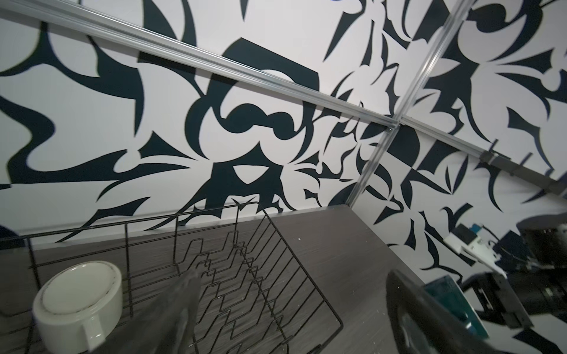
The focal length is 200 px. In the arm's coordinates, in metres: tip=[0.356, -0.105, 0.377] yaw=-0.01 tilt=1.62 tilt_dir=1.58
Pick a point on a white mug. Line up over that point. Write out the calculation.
White mug: pixel (77, 303)
Spot straight below the gripper: below the picture
Gap right in the picture ≈ -0.202 m
Gap up in the picture ≈ 0.100 m
Picture right, in the arm's axes = (cos(yaw), sin(yaw)) = (cos(-0.01), sin(-0.01)) = (1.000, -0.010)
Picture up, in the arm's axes = (-sin(yaw), cos(yaw)) = (0.010, 1.000)
Move = gap right * picture right + gap up * picture up = -0.202 * (1.000, -0.010) + 0.100 * (0.010, 1.000) = (-0.201, 0.102) m
Goal = tip + move = (0.356, -0.105) + (-0.201, 0.102) = (0.155, -0.003) m
Distance to move = sqrt((-0.201)^2 + 0.102^2) = 0.225 m
Lined up already (within 0.02 m)? 0.225 >= 0.02, so no
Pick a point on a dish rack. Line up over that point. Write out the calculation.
Dish rack: pixel (264, 310)
Spot straight below the gripper: below the picture
Gap right in the picture ≈ 0.067 m
Gap up in the picture ≈ 0.217 m
Picture right, in the arm's axes = (cos(yaw), sin(yaw)) = (cos(-0.01), sin(-0.01)) = (1.000, -0.010)
Picture up, in the arm's axes = (-sin(yaw), cos(yaw)) = (0.010, 1.000)
Move = gap right * picture right + gap up * picture up = 0.067 * (1.000, -0.010) + 0.217 * (0.010, 1.000) = (0.069, 0.216) m
Goal = tip + move = (0.356, -0.105) + (0.069, 0.216) = (0.425, 0.111) m
Distance to move = sqrt(0.069^2 + 0.216^2) = 0.227 m
Lined up already (within 0.02 m)? 0.227 >= 0.02, so no
